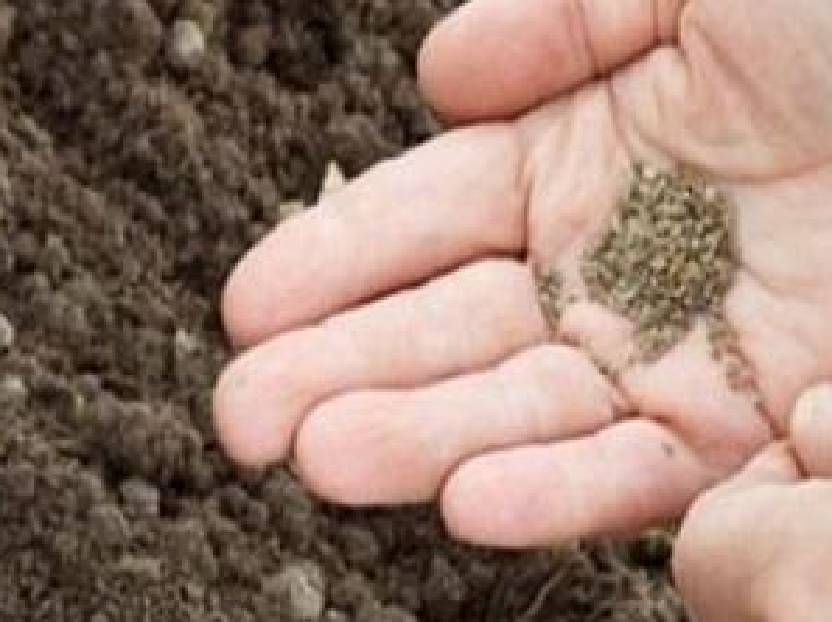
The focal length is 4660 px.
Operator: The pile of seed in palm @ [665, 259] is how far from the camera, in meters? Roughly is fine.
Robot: 1.02 meters
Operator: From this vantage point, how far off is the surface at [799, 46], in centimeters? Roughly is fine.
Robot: 100 centimeters
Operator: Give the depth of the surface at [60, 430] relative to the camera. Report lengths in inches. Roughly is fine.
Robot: 41 inches
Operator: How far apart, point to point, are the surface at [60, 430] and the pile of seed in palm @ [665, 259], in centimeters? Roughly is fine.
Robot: 14 centimeters
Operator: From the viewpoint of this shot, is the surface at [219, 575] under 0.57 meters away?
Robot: No
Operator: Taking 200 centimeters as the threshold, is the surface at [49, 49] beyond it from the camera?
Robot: No
